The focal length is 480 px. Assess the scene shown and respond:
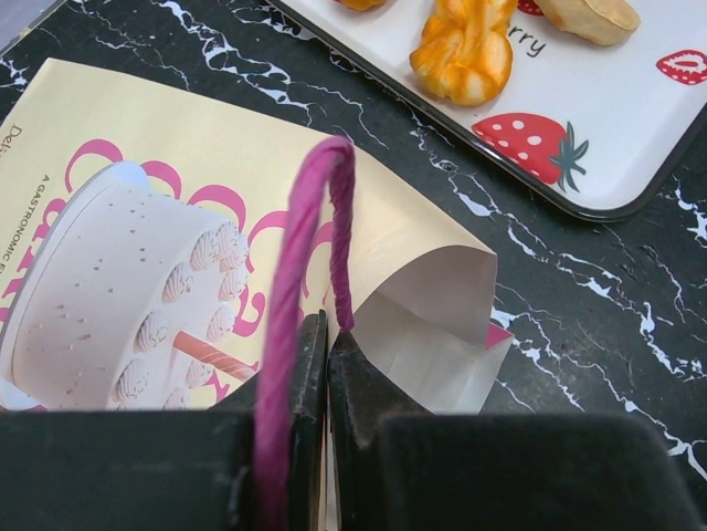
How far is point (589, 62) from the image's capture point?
1.208 ft

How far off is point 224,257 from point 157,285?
26mm

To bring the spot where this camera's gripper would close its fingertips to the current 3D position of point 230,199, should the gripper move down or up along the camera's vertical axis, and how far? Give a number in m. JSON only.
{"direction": "up", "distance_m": 0.046}

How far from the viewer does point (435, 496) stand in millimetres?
30

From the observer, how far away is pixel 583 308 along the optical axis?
13.01 inches

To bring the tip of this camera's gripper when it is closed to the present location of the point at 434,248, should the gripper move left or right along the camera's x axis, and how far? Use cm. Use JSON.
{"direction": "right", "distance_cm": 3.4}

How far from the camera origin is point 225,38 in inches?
14.81

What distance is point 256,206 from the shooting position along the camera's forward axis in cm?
18.6

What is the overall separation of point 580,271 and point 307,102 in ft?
0.764

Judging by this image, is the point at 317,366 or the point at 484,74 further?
the point at 484,74

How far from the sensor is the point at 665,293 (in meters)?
0.333

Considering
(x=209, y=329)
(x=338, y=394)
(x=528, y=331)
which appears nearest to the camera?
(x=338, y=394)

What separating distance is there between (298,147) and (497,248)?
0.643ft

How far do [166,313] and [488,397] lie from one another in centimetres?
22.6

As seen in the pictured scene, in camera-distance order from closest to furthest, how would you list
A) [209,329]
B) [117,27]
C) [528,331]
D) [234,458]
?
[234,458], [209,329], [528,331], [117,27]

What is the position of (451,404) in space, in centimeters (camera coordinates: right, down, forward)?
(5.9, 8.4, 28.9)

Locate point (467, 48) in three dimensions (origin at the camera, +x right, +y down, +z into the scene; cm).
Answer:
(8.1, -15.3, 34.1)

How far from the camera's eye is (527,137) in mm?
354

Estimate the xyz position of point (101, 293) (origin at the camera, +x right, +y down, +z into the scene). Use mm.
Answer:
(-91, 10, 168)

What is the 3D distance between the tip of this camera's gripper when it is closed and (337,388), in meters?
0.058

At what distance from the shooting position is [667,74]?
14.38 inches

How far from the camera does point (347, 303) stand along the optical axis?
13.7 centimetres

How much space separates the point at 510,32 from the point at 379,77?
11.3 cm

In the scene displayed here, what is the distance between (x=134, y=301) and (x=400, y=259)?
0.096 m

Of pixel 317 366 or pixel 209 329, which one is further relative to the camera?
pixel 209 329

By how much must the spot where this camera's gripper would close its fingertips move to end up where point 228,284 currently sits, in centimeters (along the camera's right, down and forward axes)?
(-3.8, -1.3, 2.5)

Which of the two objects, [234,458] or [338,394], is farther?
[338,394]
